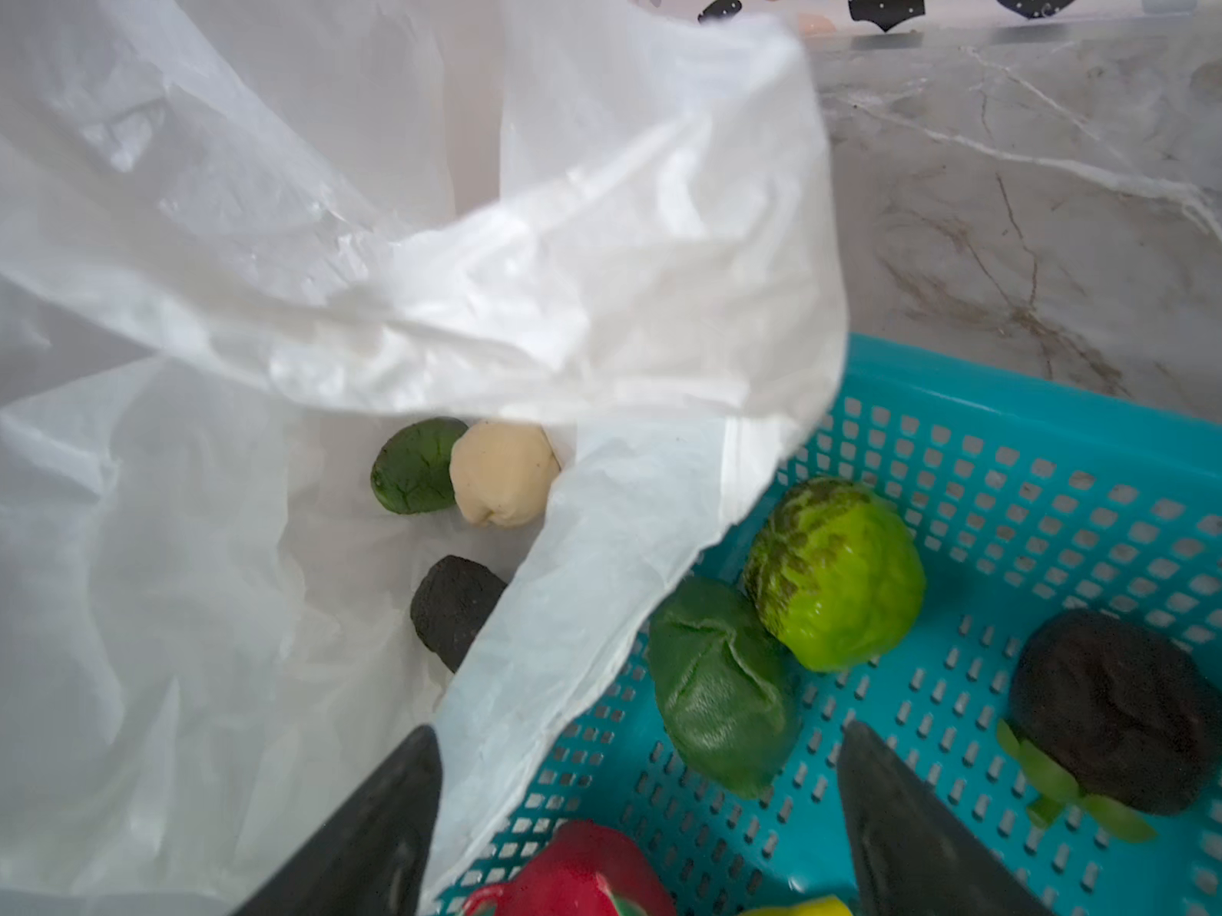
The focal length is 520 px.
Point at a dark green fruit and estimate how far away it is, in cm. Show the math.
Position in the image: (719, 693)
Edges: (659, 710), (786, 666)
Size in pixels = √((786 - 659)² + (710 - 666)²) = 134 px
Actual size ≈ 5.5 cm
Distance = focal length × actual size / size in pixels = 520 × 5.5 / 134 = 21.3 cm
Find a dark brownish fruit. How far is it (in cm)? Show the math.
Position in the image: (1111, 711)
Edges: (1070, 772), (1171, 642)
Size in pixels = √((1171 - 1070)² + (772 - 642)²) = 165 px
Actual size ≈ 5.2 cm
Distance = focal length × actual size / size in pixels = 520 × 5.2 / 165 = 16.4 cm
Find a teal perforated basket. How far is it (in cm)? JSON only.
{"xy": [1111, 446], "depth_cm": 15.2}
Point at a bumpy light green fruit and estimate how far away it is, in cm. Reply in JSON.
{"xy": [832, 574], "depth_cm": 19.7}
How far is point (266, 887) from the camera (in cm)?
6.1
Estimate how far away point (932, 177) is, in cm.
33.3
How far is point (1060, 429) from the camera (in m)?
0.16
